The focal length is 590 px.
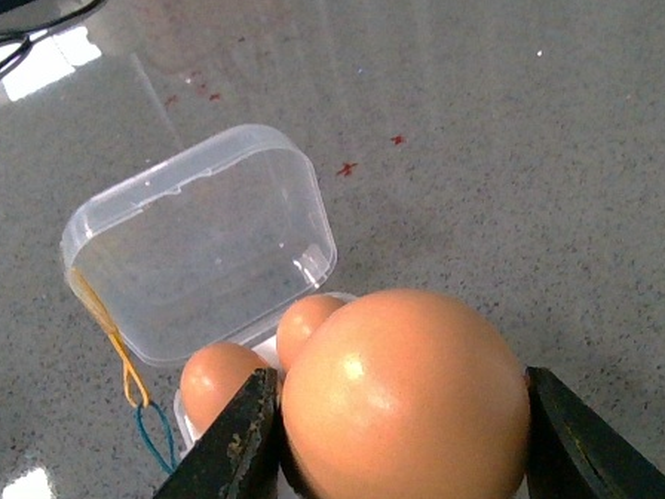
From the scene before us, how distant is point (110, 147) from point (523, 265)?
396 mm

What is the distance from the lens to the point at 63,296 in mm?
406

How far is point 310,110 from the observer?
50.2 cm

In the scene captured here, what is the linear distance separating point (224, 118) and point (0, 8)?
2.178 ft

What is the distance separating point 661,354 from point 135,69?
1.994 ft

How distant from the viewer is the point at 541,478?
8.3 cm

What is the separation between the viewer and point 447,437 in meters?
0.081

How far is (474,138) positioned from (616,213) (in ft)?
0.393

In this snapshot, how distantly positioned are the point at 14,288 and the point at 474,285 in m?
0.327

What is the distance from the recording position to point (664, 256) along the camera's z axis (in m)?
0.296

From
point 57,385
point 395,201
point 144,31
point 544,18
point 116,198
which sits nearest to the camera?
point 116,198

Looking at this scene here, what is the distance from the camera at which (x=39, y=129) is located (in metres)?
0.620

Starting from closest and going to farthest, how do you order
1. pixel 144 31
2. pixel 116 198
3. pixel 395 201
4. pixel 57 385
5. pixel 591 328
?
pixel 116 198, pixel 591 328, pixel 57 385, pixel 395 201, pixel 144 31

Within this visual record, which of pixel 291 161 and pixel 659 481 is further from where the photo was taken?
pixel 291 161

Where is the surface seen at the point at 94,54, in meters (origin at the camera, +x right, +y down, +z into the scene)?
(-0.300, -0.246, 0.746)

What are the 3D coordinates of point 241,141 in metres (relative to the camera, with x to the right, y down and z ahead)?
(-0.034, -0.040, 0.221)

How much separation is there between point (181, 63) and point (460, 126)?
1.171 feet

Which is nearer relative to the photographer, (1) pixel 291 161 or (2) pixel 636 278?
(1) pixel 291 161

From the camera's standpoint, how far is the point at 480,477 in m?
0.081

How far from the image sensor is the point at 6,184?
0.550 metres

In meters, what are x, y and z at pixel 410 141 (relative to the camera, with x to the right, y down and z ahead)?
(0.057, -0.079, 0.432)

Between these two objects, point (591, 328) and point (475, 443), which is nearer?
point (475, 443)

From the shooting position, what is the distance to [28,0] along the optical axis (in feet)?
3.155
